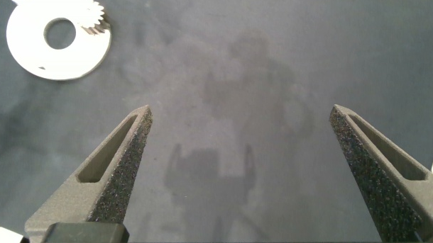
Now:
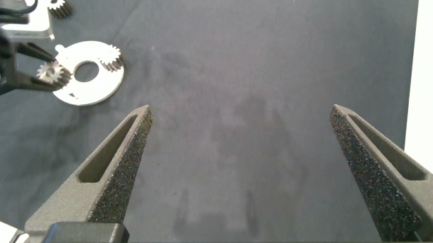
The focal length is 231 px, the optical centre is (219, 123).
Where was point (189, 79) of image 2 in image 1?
[193, 52]
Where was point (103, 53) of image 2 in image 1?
[81, 11]
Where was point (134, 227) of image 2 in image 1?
[129, 228]
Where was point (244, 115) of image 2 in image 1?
[259, 103]
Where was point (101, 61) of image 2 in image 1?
[79, 24]
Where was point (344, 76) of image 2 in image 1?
[385, 59]
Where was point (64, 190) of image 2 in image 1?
on the gripper
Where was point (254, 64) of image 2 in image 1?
[277, 36]
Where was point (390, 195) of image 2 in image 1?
on the gripper
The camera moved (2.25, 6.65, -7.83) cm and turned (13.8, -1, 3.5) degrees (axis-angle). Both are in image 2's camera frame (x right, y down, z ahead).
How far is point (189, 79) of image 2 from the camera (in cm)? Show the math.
Match in image 1: (193, 52)
Lens distortion: small
With the camera's turn undone = (193, 52) rotated by (-13.8, 1, -3.5) degrees = (196, 111)
Parallax in y = 111 - 79 = 32 px
Pixels from centre = 111 - 123 = -12 px
Depth = (focal length × move down - pixels from centre × move ahead) / parallax = (231 × 6.65 - (-12) × (-7.83)) / 32 = (1536.15 - 93.96) / 32 = 1442.19 / 32 = 45.1 cm
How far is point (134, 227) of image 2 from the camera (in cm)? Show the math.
Match in image 1: (129, 228)
Lens distortion: small
With the camera's turn undone = (129, 228) rotated by (-13.8, 1, -3.5) degrees = (129, 310)
Parallax in y = 310 - 227 = 83 px
Pixels from centre = 310 - 123 = 187 px
Depth = (focal length × move down - pixels from centre × move ahead) / parallax = (231 × 6.65 - 187 × (-7.83)) / 83 = (1536.15 - (-1464.21)) / 83 = 3000.36 / 83 = 36.1 cm
